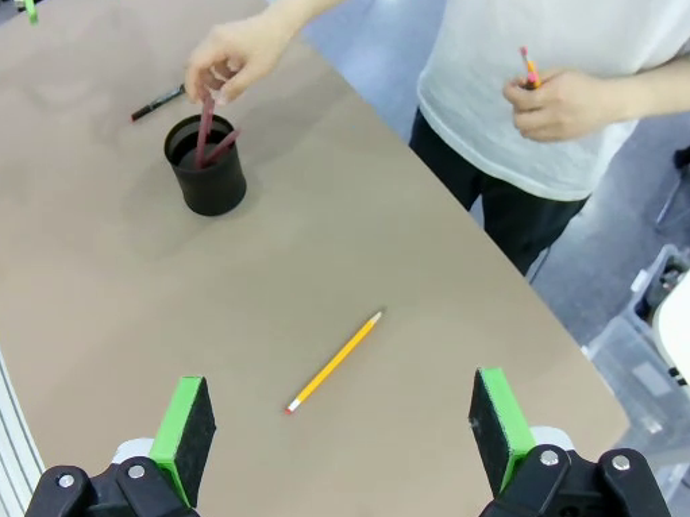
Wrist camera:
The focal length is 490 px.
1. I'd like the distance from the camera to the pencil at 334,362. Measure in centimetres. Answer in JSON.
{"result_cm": 51.8}
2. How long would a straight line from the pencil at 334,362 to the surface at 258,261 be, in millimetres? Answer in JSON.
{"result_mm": 150}
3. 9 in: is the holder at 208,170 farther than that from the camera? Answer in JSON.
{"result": true}
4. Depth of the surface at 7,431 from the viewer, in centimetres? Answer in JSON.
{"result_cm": 57.7}
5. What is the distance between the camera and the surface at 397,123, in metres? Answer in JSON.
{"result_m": 1.902}
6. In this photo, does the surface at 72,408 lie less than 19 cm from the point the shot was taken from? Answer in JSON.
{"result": false}
